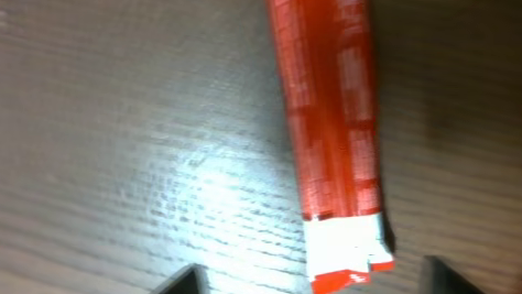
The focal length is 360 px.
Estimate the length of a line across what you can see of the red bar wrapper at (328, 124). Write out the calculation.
Actual size ≈ 2.9 cm
Edges: (289, 130), (374, 117)
Size in the image = √((374 − 289)² + (130 − 117)²) = 86 px
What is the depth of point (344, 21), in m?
0.110
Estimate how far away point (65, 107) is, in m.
0.131
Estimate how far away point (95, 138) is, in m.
0.134
